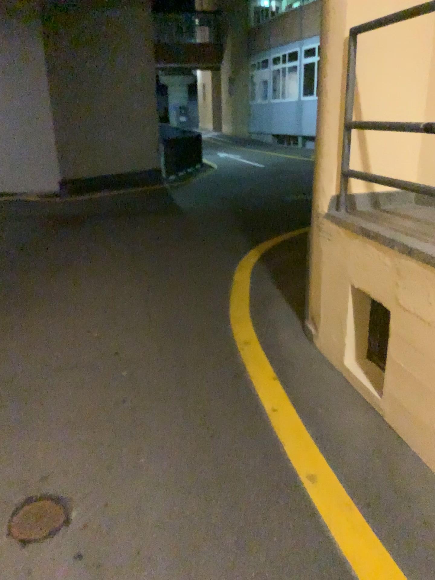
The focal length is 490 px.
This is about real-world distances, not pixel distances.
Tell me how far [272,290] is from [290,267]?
0.62 m

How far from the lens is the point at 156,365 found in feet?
9.81

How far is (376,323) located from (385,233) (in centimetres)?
54

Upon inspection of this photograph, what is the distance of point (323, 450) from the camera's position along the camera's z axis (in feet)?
7.21

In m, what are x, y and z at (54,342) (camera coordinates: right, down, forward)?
(-1.09, 0.39, 3.30)

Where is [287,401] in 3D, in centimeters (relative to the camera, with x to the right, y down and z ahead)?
(38, 62, 259)

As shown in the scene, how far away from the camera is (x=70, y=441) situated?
7.54ft

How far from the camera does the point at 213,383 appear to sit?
278 centimetres

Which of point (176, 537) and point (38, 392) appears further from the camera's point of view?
point (38, 392)

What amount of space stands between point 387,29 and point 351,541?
247cm

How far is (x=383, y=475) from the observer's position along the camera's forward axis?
2.04 metres

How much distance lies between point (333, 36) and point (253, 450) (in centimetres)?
215

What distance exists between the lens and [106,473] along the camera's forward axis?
209 centimetres

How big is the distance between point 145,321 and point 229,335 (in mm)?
663

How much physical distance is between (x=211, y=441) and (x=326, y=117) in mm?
1849

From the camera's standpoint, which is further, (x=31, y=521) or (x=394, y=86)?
(x=394, y=86)

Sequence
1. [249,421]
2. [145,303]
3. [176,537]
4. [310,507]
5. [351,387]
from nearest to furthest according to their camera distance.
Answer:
[176,537] < [310,507] < [249,421] < [351,387] < [145,303]

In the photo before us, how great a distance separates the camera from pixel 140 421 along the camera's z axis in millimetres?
2443

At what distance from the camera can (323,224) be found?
288 cm

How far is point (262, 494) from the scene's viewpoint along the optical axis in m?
1.96

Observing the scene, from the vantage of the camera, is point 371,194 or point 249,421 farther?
point 371,194

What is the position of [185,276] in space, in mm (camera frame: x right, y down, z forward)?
(-285, -67, 4520)

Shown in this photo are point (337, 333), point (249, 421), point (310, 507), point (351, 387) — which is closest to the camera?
point (310, 507)
